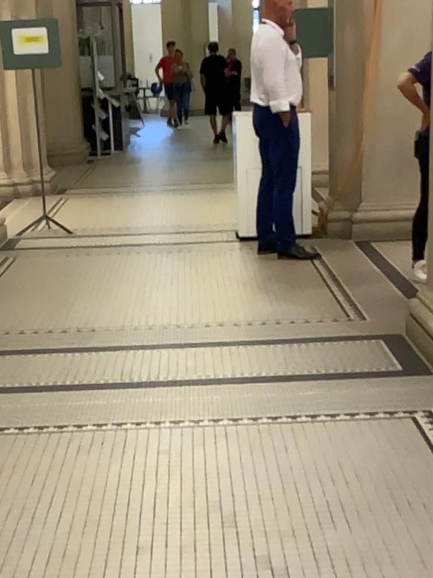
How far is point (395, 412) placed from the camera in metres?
4.65

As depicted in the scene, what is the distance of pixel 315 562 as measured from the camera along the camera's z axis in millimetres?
3321

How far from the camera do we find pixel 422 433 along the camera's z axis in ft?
14.4

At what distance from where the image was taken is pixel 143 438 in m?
4.46
